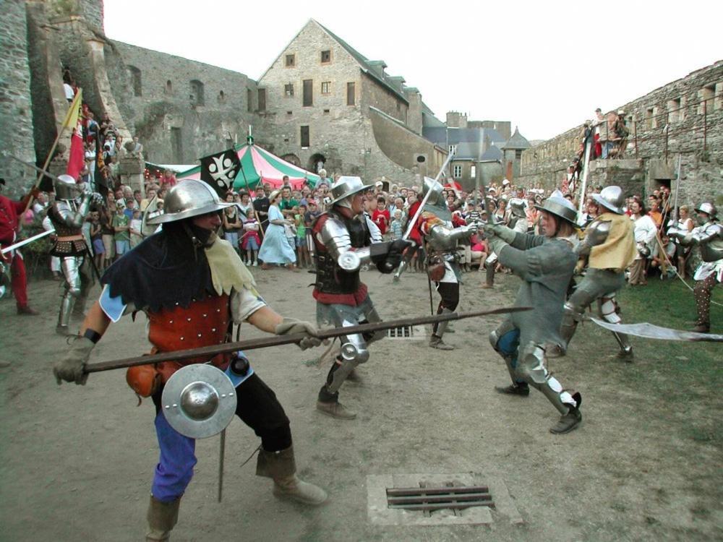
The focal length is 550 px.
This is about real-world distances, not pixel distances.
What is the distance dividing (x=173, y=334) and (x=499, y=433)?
260 cm

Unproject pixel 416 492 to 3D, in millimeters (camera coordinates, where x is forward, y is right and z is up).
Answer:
(3283, 330, -1324)

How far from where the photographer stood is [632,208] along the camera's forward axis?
1030 centimetres

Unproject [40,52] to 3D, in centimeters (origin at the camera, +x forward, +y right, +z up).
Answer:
(1622, -948, 645)

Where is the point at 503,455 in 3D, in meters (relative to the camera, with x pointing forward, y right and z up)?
(3.81, 0.98, -1.28)

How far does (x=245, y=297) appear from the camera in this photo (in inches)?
119

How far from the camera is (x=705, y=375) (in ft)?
17.6

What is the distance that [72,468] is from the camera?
3600 mm

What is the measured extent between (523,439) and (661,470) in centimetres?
90

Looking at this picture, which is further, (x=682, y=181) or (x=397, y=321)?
(x=682, y=181)

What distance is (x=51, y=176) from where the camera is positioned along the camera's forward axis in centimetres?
706

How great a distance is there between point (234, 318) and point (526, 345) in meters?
2.17

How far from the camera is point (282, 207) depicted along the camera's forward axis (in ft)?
44.6

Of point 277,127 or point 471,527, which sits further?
point 277,127

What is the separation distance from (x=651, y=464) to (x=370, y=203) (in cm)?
314

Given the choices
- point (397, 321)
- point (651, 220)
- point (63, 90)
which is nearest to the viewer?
point (397, 321)

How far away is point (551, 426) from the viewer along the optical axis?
4.24 meters

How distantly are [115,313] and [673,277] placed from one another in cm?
1090

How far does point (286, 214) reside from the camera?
13406 millimetres

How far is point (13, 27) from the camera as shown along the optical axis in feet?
43.6

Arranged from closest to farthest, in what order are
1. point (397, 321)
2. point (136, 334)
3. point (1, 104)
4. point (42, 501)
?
1. point (397, 321)
2. point (42, 501)
3. point (136, 334)
4. point (1, 104)

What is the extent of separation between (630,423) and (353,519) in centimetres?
251

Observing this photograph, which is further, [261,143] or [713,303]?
[261,143]
